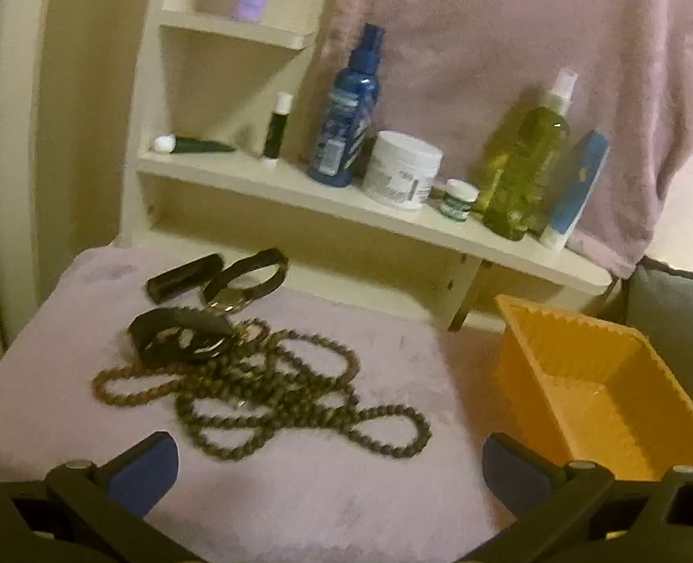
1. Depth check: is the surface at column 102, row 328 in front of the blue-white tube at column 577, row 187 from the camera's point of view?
yes
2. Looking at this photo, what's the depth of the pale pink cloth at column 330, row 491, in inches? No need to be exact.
10 in
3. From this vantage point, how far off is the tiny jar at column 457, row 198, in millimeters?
430 mm
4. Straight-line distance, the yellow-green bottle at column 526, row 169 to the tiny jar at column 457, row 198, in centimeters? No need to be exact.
7 cm
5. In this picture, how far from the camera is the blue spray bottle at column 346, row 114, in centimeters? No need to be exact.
38 cm
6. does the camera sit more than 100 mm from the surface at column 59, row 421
yes
